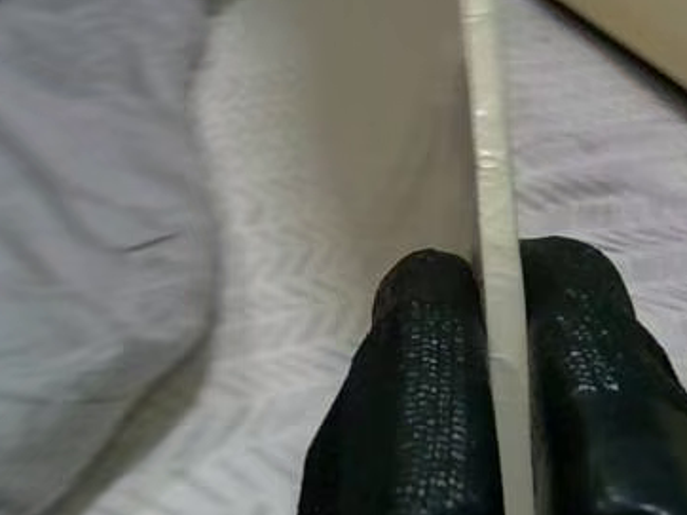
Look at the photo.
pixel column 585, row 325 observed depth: 7.0 centimetres
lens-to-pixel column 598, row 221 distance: 57.1 centimetres
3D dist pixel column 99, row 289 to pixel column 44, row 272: 4.8 centimetres
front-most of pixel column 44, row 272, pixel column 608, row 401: pixel column 608, row 401
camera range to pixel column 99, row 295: 51.4 centimetres
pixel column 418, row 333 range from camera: 7.2 centimetres
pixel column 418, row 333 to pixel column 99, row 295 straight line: 47.1 centimetres
